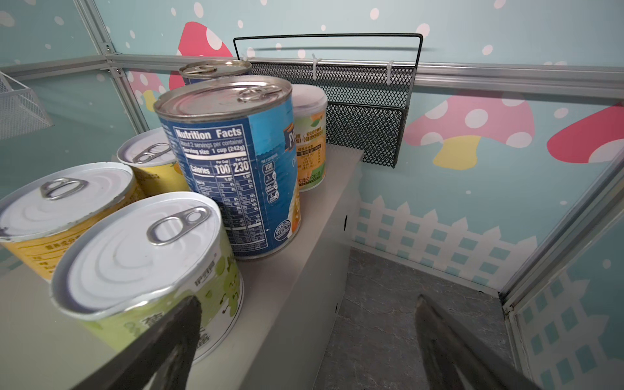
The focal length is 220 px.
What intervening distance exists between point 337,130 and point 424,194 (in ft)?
0.977

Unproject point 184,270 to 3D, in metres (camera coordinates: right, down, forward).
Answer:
(-0.056, 0.036, 0.100)

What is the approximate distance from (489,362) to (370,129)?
0.260 metres

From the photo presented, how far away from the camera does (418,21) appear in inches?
13.88

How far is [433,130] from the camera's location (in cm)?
41.9

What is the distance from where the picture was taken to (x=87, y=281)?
98 mm

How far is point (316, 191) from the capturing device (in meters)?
0.238

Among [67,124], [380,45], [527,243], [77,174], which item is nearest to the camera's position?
[77,174]

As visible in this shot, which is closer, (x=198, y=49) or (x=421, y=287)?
(x=421, y=287)

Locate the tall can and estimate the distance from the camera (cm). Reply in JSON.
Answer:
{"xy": [233, 169], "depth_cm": 12.6}

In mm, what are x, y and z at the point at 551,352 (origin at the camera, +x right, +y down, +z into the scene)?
(445, 283, 397)

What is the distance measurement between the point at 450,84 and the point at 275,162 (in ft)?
1.165

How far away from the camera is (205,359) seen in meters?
0.125

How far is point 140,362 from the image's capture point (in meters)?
0.063

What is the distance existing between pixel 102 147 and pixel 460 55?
1015 millimetres

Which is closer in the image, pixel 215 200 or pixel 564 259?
pixel 215 200

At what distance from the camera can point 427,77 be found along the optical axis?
0.359 meters

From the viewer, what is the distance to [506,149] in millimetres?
384
